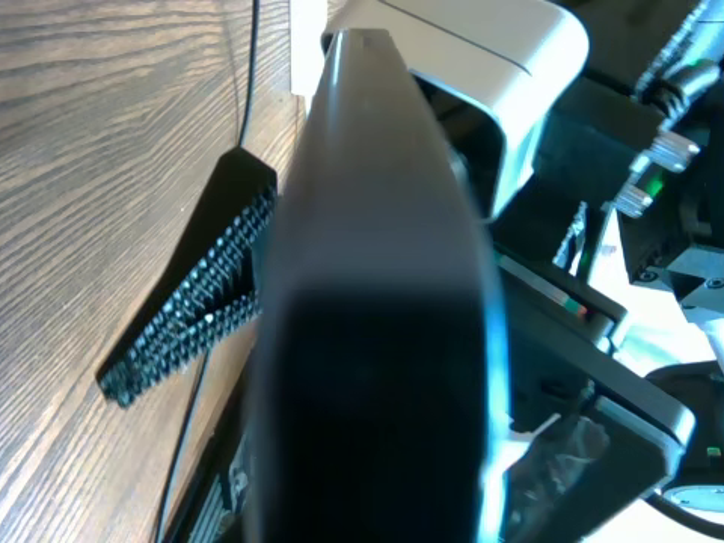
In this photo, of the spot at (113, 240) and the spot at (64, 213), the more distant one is the spot at (113, 240).
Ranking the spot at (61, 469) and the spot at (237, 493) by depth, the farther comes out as the spot at (237, 493).
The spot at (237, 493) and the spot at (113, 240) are 27.8cm apart.
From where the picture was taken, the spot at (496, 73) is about 8.0cm away.
